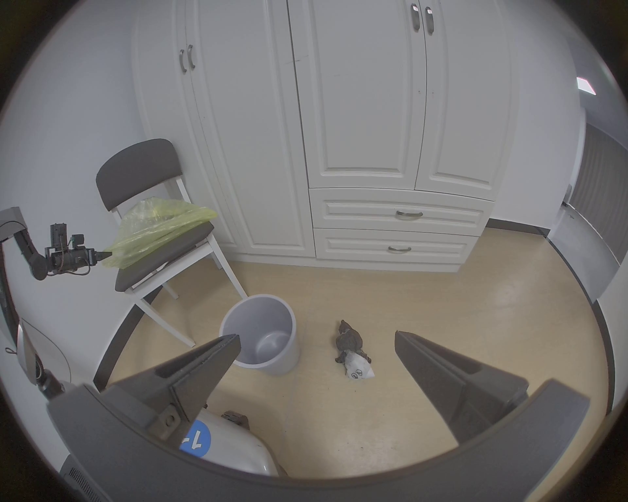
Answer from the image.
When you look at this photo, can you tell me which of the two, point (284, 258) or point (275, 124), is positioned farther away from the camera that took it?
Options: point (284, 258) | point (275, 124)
point (284, 258)
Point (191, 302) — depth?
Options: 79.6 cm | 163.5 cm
79.6 cm
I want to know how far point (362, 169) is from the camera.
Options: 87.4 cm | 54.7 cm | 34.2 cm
54.7 cm
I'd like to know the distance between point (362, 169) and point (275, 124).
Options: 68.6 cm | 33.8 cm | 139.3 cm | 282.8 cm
33.8 cm
